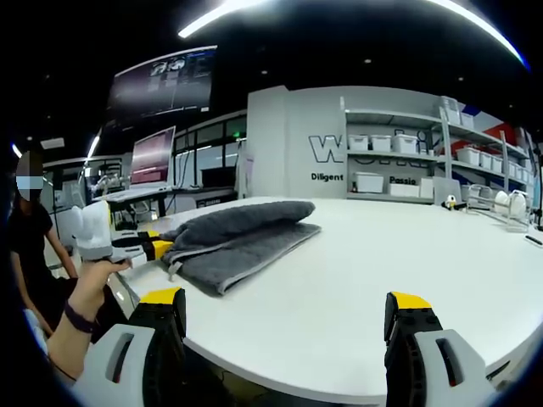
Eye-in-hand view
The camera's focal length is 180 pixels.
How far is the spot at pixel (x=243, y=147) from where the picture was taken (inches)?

110.4 inches

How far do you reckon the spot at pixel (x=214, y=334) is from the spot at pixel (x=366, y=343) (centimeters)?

14.3 centimeters

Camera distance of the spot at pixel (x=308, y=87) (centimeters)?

263.2 centimeters

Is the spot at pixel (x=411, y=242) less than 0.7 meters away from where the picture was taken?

yep

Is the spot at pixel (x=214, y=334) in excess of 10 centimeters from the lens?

yep

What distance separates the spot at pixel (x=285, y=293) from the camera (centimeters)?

20.9 centimeters

